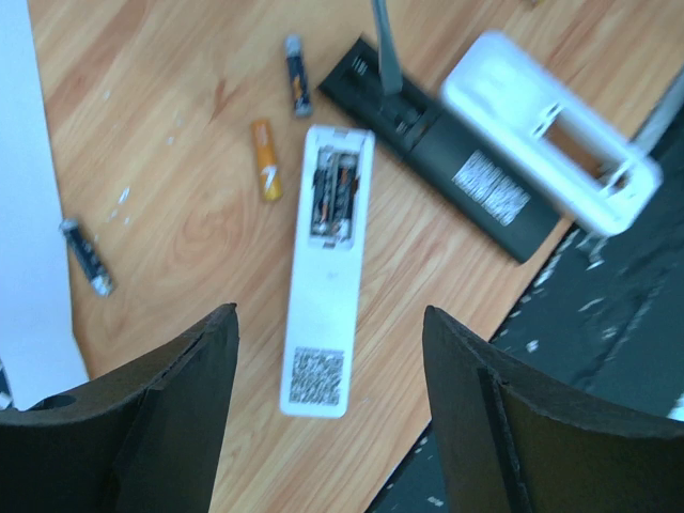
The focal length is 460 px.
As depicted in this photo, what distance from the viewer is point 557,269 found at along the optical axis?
0.27 m

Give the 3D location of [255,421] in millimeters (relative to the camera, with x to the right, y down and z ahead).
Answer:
(-47, 91, 252)

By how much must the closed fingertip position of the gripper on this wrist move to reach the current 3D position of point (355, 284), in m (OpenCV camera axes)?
(0.011, -0.004, 0.089)

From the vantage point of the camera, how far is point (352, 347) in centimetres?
23.7

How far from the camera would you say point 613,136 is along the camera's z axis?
0.844ft

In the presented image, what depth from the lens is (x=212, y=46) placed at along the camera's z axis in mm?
248

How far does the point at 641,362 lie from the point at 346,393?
0.18 m

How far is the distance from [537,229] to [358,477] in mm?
171

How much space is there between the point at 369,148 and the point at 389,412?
146mm

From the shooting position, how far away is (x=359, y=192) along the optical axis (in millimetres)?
238

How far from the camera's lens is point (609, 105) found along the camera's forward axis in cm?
27.7

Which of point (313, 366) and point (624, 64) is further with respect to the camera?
point (624, 64)

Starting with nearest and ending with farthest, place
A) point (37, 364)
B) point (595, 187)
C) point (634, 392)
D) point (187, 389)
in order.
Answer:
point (187, 389) → point (37, 364) → point (595, 187) → point (634, 392)

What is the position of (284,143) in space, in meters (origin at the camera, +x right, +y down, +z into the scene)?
(-0.031, -0.062, 0.254)

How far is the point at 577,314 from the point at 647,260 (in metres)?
0.05

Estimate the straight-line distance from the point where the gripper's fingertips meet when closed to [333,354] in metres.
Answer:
0.09

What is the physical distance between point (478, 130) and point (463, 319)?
10.6 cm

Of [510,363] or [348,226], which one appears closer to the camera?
[510,363]

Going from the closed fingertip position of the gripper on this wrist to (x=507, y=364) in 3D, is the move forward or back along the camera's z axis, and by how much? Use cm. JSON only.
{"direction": "back", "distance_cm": 5.1}

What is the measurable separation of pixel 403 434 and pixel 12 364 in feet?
0.69

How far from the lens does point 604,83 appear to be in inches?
10.89

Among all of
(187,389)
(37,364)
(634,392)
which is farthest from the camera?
(634,392)

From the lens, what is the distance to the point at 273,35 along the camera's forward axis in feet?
0.83

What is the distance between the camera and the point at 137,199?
24.4cm

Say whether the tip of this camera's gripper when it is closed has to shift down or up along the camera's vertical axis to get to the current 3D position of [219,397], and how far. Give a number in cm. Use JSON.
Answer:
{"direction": "down", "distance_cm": 1.9}

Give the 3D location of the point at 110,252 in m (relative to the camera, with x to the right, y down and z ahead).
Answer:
(-0.123, -0.002, 0.242)
